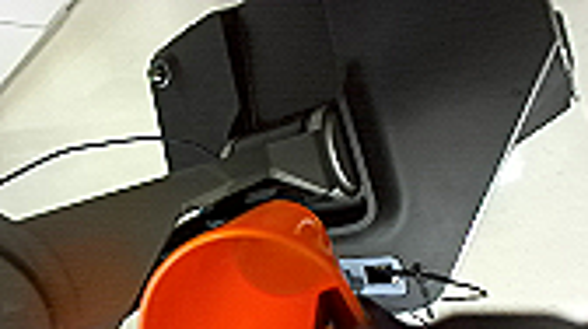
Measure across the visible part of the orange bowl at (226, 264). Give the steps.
Physical size ≈ 6.6 cm
Edge pixels: (162, 264), (337, 264)
Size in the image = 337 - 162 = 175 px
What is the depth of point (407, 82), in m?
0.39
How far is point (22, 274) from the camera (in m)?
0.13
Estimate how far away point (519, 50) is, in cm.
34.0
